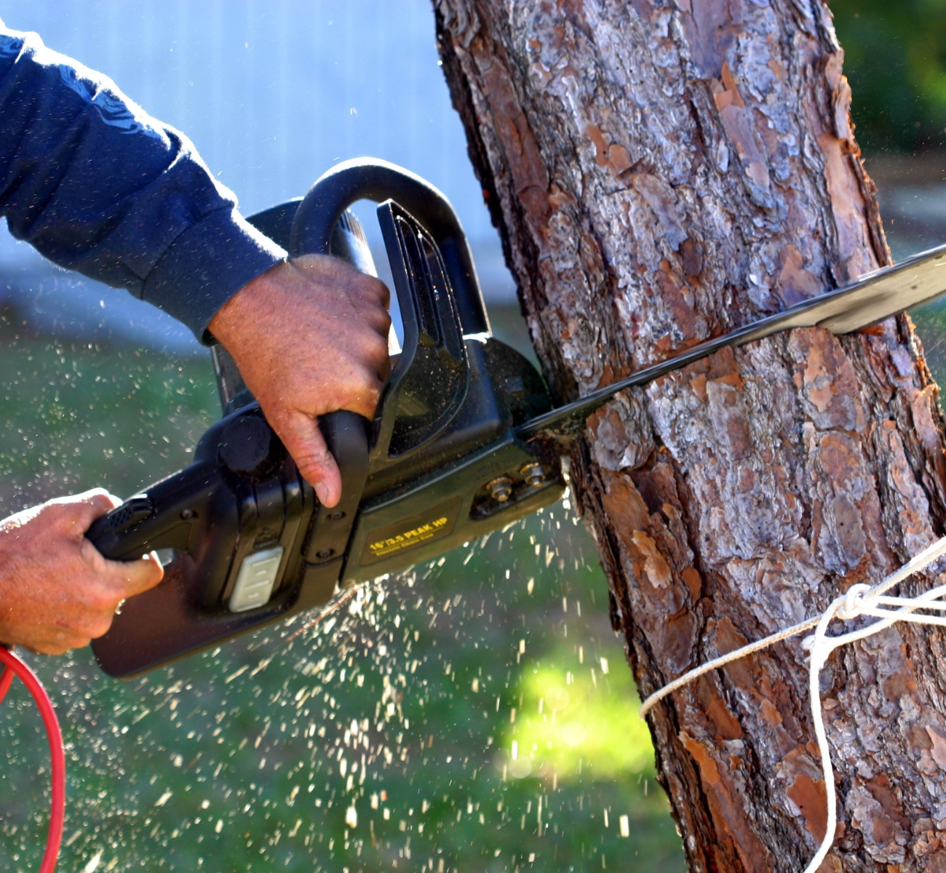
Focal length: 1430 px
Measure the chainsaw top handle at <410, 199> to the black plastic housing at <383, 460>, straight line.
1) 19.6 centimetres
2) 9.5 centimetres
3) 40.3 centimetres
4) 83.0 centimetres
1) 19.6 centimetres
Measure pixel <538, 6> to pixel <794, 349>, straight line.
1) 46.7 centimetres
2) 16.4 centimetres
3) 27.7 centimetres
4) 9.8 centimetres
3) 27.7 centimetres
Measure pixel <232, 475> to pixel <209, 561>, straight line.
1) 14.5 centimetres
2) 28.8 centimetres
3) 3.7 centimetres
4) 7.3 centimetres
4) 7.3 centimetres
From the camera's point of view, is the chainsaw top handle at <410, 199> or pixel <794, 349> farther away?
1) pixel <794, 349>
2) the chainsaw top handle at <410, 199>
2) the chainsaw top handle at <410, 199>
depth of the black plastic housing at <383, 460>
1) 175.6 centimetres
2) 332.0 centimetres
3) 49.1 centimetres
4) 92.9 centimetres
4) 92.9 centimetres
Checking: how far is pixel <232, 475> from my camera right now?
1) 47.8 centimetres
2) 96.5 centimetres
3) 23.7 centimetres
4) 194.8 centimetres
2) 96.5 centimetres
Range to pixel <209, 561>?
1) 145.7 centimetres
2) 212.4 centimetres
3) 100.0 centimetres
3) 100.0 centimetres
